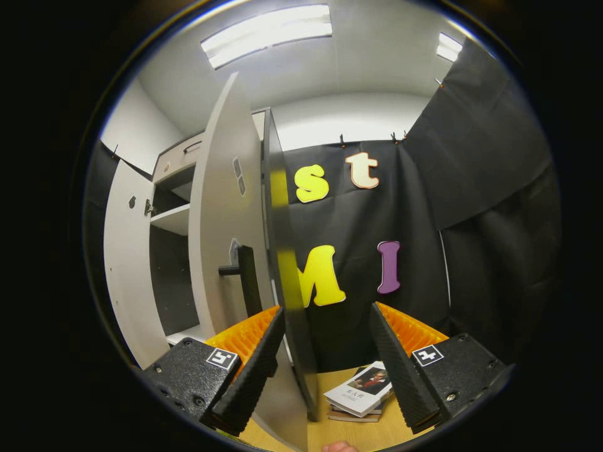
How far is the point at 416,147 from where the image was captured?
804 millimetres

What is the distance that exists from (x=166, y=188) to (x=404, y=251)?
1.083m

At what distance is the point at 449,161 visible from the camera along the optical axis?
59.1cm

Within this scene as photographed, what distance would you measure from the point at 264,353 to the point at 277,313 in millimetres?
49

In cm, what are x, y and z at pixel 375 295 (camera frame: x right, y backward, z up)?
(32.5, -75.0, -35.2)

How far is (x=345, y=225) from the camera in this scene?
82.3 centimetres

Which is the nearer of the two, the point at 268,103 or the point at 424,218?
the point at 424,218

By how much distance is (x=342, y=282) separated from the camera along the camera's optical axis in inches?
30.68

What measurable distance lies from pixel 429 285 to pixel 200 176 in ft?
3.221

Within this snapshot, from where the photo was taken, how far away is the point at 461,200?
0.583 meters

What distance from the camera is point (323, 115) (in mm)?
1011

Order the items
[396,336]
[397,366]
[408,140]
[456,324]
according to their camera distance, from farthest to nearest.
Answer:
[408,140], [456,324], [396,336], [397,366]

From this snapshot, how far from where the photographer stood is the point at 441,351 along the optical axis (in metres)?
0.049

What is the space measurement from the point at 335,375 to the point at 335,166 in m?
1.107

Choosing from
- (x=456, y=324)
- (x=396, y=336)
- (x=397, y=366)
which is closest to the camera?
(x=397, y=366)

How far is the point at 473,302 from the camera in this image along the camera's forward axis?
0.509 m

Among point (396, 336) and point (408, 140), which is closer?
point (396, 336)

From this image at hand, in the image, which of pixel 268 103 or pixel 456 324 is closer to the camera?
pixel 456 324

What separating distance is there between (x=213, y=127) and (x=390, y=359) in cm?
28.2

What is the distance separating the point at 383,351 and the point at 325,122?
1.219m

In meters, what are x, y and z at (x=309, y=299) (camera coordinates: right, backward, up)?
(0.029, -0.775, -0.359)

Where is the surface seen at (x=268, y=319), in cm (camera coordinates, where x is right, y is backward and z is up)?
(-2.6, -12.2, -7.6)

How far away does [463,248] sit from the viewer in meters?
0.613
